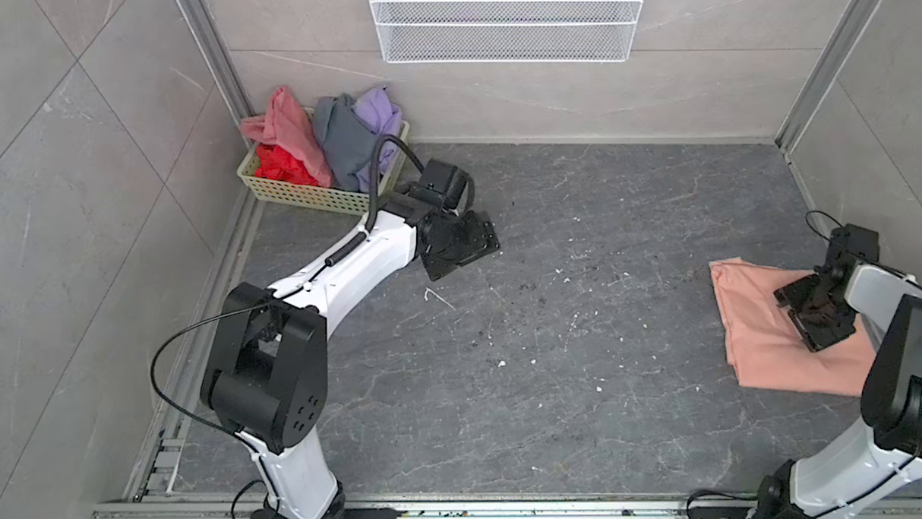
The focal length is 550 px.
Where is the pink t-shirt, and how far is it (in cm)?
(283, 125), 106.7 cm
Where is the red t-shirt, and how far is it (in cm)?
(271, 162), 101.1 cm
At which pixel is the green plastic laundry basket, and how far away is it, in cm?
(322, 197), 106.5 cm
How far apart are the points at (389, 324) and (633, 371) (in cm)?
41.7
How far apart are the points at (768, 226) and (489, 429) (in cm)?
67.3
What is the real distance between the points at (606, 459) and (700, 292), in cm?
34.5
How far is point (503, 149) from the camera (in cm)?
122.0
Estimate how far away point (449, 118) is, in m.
1.223
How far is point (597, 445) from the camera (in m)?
0.835
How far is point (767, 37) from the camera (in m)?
1.062
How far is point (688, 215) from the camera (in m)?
1.107
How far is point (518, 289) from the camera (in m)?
0.998
